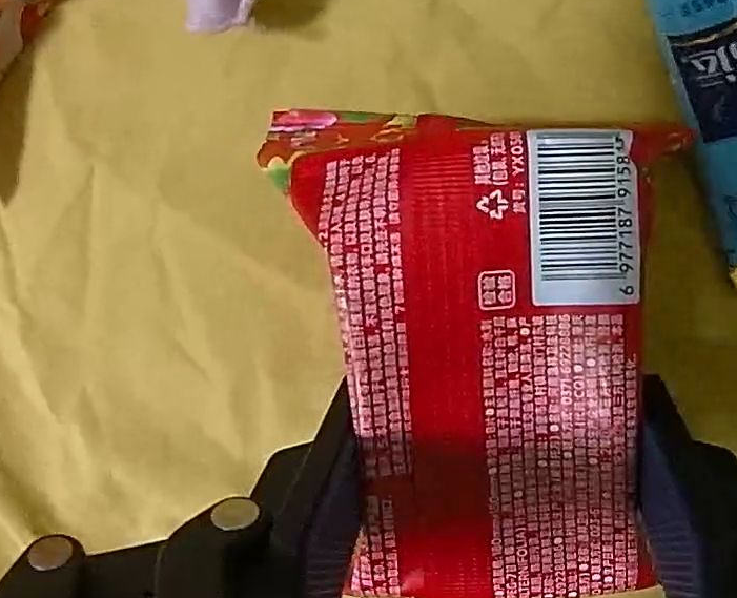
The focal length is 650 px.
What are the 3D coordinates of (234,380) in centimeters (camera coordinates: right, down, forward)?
(-2.8, 1.8, 13.5)

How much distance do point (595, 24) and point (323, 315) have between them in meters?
0.074

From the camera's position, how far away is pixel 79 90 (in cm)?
12.9

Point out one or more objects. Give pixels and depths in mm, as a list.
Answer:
- red snack packet (482,327): 92 mm
- yellow cloth (94,295): 140 mm

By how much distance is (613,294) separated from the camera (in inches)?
3.45

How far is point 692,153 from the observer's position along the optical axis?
101mm

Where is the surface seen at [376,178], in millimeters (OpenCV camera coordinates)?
(1, -17, 93)

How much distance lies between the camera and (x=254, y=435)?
13.6cm

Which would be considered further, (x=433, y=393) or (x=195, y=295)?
(x=195, y=295)

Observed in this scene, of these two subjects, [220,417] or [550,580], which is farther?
[220,417]

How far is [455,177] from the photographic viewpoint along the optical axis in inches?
3.55

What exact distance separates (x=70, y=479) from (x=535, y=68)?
149 millimetres

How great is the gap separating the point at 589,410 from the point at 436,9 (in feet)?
0.241

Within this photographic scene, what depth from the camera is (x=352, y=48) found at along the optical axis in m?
0.112

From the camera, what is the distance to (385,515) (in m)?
0.100

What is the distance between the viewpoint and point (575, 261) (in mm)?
88

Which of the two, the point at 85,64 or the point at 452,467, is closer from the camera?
the point at 452,467

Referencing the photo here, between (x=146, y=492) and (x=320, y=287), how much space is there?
72 millimetres
